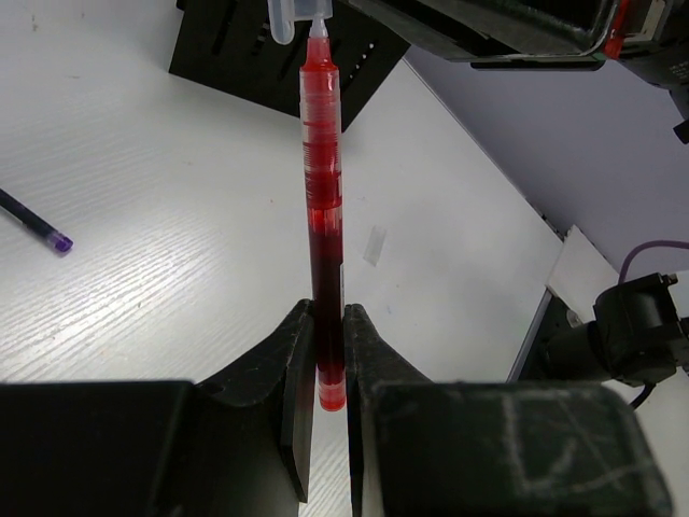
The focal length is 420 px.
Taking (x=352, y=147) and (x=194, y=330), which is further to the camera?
(x=352, y=147)

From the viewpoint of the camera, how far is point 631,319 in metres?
0.38

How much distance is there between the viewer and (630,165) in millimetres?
599

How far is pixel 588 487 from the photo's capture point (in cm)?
3.0

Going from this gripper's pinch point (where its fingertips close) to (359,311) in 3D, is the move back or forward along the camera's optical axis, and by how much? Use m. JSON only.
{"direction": "back", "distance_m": 0.018}

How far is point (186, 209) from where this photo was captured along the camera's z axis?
12.85 inches

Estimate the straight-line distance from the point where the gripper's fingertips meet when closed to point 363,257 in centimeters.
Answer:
25.5

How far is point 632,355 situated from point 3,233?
49.0cm

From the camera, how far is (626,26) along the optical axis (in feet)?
0.36

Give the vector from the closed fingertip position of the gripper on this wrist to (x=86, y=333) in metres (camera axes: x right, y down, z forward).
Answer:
(-0.152, 0.025, 0.102)

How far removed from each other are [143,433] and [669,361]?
45.4cm

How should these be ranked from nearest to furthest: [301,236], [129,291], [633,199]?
[129,291]
[301,236]
[633,199]

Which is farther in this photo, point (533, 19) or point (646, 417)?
point (646, 417)

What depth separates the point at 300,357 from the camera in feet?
0.33

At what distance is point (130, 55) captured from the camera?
365mm

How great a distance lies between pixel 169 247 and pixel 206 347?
79mm

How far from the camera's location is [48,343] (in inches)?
9.43

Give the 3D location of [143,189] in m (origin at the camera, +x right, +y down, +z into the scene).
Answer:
(-0.153, -0.057, 0.315)

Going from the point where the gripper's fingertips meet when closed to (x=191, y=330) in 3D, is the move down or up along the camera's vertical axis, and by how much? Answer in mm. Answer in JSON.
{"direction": "down", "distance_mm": 28}

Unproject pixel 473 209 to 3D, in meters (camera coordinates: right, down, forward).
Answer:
(0.163, -0.072, 0.548)

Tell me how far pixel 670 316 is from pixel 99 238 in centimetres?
45.6

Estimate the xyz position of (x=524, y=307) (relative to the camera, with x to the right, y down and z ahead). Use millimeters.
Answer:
(214, 52, 507)

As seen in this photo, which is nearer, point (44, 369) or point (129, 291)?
point (44, 369)

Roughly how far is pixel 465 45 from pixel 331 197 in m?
0.06

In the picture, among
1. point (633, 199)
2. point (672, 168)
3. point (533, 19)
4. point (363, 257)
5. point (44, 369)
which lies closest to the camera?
point (533, 19)

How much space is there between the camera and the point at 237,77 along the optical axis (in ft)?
1.28

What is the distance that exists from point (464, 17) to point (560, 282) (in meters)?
0.55
